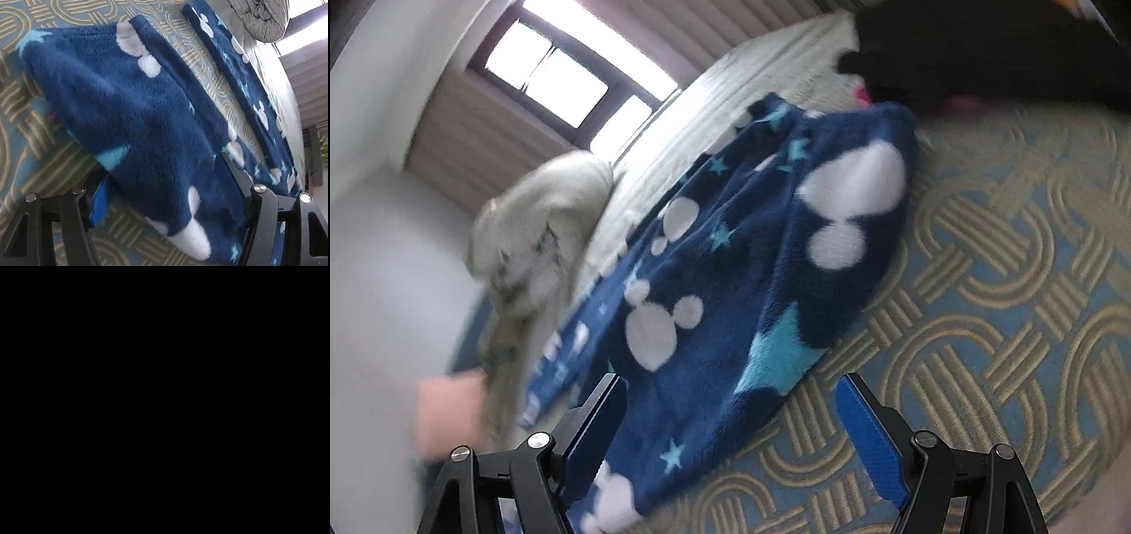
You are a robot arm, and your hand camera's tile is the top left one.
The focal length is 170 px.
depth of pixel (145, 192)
97 mm
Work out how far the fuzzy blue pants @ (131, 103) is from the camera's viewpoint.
104 mm
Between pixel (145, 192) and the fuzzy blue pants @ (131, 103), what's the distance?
54 mm
